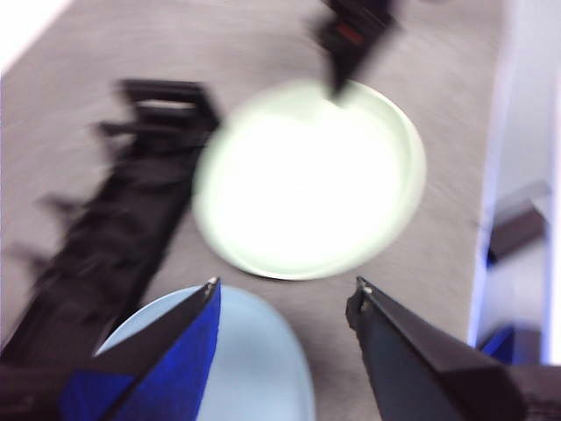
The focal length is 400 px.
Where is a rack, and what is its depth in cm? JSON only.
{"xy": [105, 220], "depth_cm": 42.9}
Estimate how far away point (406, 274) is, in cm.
34.7
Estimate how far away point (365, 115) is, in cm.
43.6
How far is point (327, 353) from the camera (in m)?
0.330
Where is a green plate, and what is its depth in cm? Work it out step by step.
Pixel: (306, 181)
Endpoints: (197, 178), (425, 183)
Size in the image = √((425 - 197)² + (183 - 178)²) = 228 px
Actual size ≈ 24.2 cm
Distance from the camera = focal length · actual size / size in the image = 400 · 24.2 / 228 = 42.5 cm
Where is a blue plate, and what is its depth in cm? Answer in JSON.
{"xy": [263, 367], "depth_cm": 33.8}
